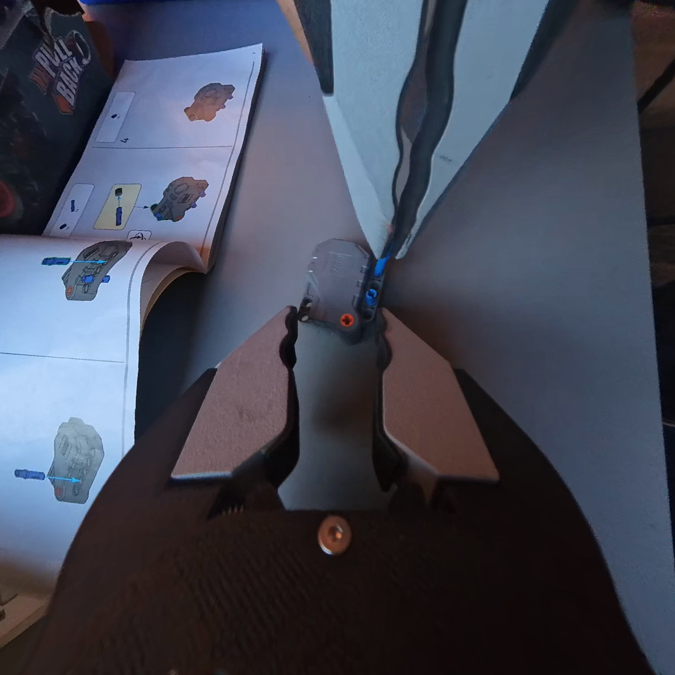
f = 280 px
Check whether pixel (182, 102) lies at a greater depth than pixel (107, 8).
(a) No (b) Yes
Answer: (a) No
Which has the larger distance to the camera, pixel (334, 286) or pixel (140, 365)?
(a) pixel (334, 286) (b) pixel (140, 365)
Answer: (b) pixel (140, 365)
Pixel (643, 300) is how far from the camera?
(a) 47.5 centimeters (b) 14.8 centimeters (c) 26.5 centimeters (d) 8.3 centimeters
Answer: (b) 14.8 centimeters
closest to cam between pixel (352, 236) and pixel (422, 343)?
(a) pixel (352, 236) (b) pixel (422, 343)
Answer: (b) pixel (422, 343)
